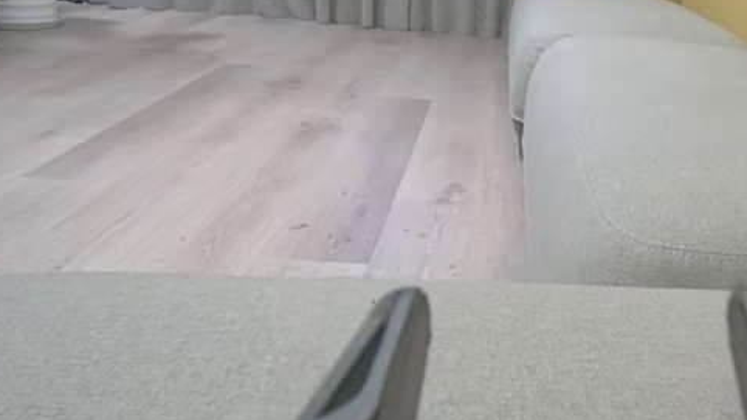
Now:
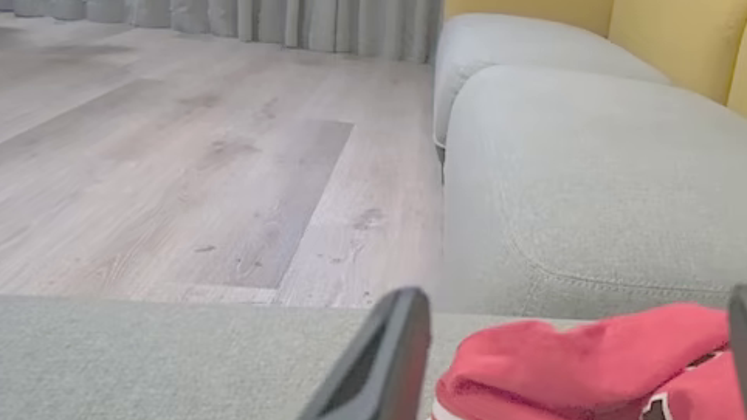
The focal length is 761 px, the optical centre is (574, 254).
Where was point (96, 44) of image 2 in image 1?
[186, 32]
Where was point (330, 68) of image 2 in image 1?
[407, 47]
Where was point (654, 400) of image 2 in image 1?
out of view
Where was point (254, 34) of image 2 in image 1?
[333, 16]
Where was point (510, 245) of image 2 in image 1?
[599, 216]
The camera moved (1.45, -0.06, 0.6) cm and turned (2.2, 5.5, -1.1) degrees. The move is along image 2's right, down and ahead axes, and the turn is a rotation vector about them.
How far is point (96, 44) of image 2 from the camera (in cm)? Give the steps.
Match in image 1: (186, 32)
Lens distortion: too large to triangulate
Estimated depth ≈ 281.4 cm
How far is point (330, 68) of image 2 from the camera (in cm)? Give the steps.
Match in image 1: (407, 47)
Lens distortion: small
With the camera's turn undone = (407, 47) rotated by (-2.2, -5.5, 1.1) degrees = (334, 69)
Disparity in x = 334 - 330 = 4 px, too small to triangulate
Estimated depth ≈ 304.6 cm
